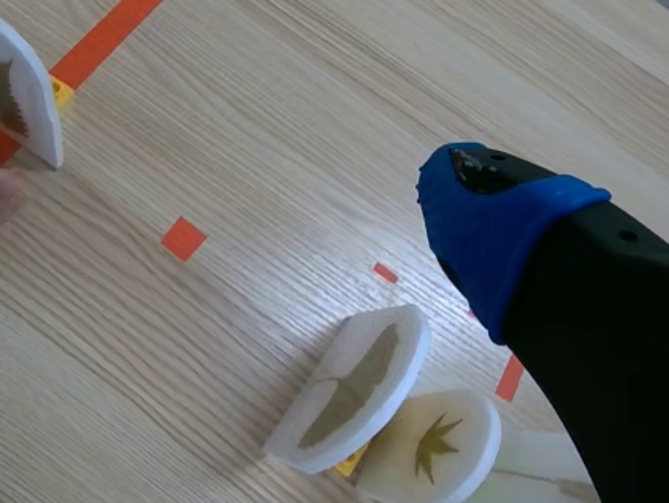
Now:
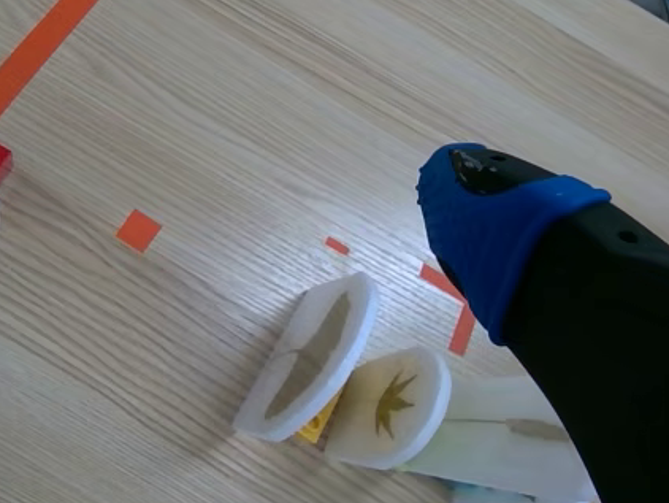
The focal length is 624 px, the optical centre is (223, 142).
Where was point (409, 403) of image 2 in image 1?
[454, 449]
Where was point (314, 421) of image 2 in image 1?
[351, 456]
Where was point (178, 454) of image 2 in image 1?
[205, 472]
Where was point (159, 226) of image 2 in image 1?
[204, 236]
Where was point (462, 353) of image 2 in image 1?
[509, 398]
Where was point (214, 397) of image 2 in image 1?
[246, 417]
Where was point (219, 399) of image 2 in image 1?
[251, 419]
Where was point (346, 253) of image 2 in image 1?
[394, 281]
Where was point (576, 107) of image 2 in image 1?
[649, 148]
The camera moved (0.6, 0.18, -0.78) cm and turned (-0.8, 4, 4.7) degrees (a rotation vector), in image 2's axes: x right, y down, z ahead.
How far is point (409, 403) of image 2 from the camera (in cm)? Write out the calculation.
In image 1: (454, 449)
Lens distortion: small
With the camera's turn undone = (454, 449) rotated by (0.8, -4, -4.7) degrees = (427, 414)
Shift in x = 427 − 409 = 18 px
Pixels from centre = 427 − 223 = 204 px
Depth = (focal length × move right − pixels from centre × move ahead) / shift = (624 × 0.6 − 204 × (-0.78)) / 18 = (374.4 − (-159.12)) / 18 = 533.52 / 18 = 29.6 cm
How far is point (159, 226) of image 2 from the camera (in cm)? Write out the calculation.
In image 1: (204, 236)
Lens distortion: small
With the camera's turn undone = (204, 236) rotated by (0.8, -4, -4.7) degrees = (168, 231)
Shift in x = 168 − 159 = 9 px, too small to triangulate
Estimated depth ≈ 36.1 cm
